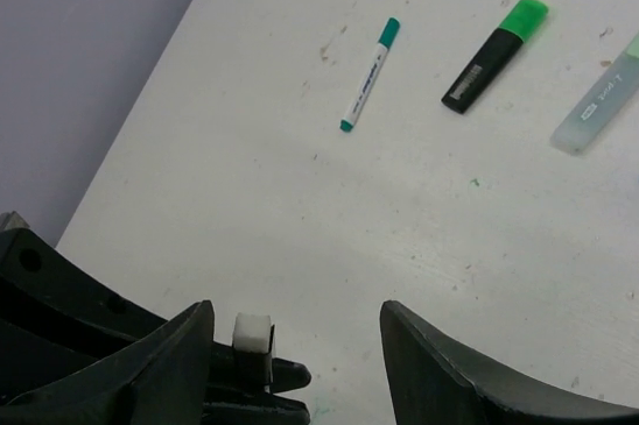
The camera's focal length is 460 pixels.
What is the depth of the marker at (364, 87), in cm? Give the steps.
True size ≈ 12.3 cm
Endpoints: (344, 131), (395, 20)
Size in the image = √((395 − 344)² + (131 − 20)²) = 122 px
Distance from the camera = focal length × true size ÷ size in the image = 460 × 12.3 ÷ 122 = 46.4 cm
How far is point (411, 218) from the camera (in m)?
0.382
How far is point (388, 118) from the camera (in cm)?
42.5
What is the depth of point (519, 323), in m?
0.313
